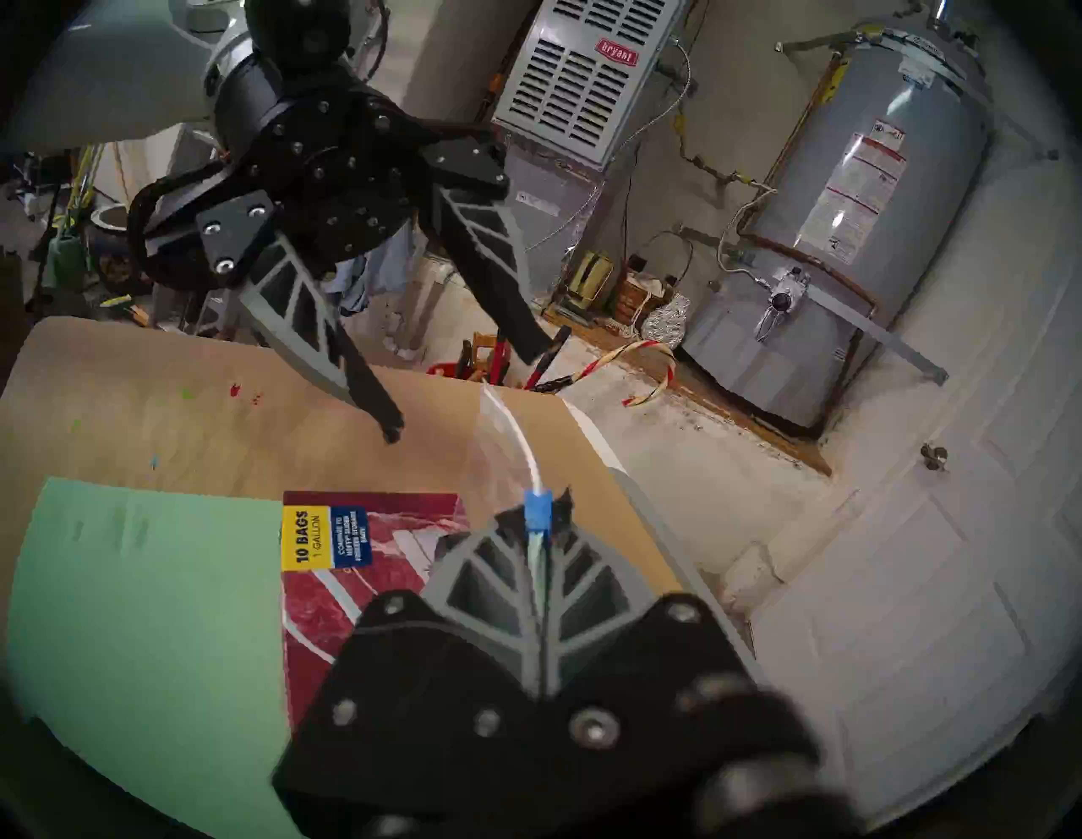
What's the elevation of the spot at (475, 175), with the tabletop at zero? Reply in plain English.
Its height is 185 mm.

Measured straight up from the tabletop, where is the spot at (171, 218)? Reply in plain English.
It's 139 mm up.

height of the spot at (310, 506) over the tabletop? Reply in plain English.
It's 0 mm up.

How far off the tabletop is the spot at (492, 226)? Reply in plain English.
It's 171 mm up.

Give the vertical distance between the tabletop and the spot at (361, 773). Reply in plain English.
It's 131 mm up.

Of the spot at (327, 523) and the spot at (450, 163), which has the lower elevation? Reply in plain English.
It's the spot at (327, 523).

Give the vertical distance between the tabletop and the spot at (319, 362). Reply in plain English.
It's 120 mm up.

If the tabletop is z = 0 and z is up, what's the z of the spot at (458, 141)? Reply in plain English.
Its height is 194 mm.

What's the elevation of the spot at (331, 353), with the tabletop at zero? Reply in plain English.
Its height is 120 mm.

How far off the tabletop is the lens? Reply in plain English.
The camera is at 197 mm.

